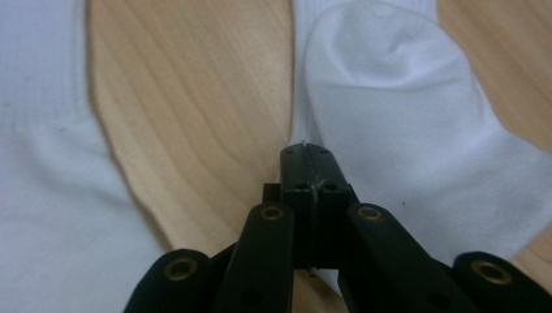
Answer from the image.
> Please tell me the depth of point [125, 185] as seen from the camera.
about 10.5 cm
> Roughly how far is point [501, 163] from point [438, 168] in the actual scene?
about 2.4 cm
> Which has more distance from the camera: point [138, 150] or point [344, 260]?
point [138, 150]
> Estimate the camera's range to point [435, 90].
about 11.5 cm
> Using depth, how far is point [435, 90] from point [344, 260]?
about 8.1 cm
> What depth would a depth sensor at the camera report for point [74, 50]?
about 11.4 cm
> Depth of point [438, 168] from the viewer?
about 11.1 cm
